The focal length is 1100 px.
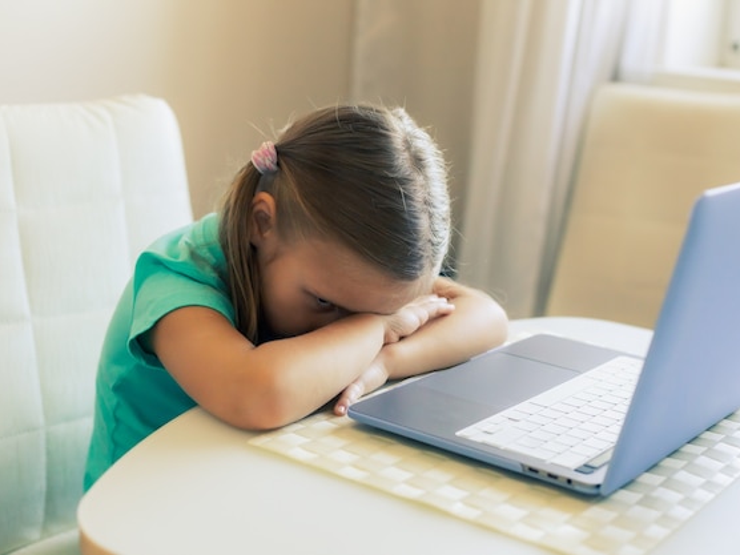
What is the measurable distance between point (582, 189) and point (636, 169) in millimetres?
119

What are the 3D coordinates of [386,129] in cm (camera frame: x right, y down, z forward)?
(2, -16, 115)

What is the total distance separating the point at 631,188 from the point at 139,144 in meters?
0.99

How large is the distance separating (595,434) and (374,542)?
282 millimetres

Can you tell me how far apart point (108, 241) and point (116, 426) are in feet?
0.99

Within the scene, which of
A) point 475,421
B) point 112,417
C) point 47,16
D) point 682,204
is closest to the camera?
point 475,421

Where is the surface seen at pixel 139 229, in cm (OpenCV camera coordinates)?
(-31, -6, 149)

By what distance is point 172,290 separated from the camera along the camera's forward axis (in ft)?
3.74

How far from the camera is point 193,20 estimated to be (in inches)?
78.3

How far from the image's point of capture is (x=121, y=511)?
0.85 m

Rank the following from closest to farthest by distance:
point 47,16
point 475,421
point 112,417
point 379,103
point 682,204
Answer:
point 475,421 < point 112,417 < point 47,16 < point 682,204 < point 379,103

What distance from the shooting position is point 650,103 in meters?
2.06

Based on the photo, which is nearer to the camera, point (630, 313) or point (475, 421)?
point (475, 421)

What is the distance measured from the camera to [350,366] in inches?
42.9

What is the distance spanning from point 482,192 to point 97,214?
100cm

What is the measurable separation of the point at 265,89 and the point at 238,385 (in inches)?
49.5

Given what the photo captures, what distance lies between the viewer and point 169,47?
1948 mm

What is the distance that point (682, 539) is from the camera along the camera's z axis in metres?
0.84

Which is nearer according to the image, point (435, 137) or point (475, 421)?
point (475, 421)

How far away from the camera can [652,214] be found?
206 cm

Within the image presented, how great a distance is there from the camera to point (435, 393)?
111 cm

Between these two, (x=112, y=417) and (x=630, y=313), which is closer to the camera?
(x=112, y=417)

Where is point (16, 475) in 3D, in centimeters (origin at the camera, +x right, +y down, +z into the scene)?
(-43, 24, 134)
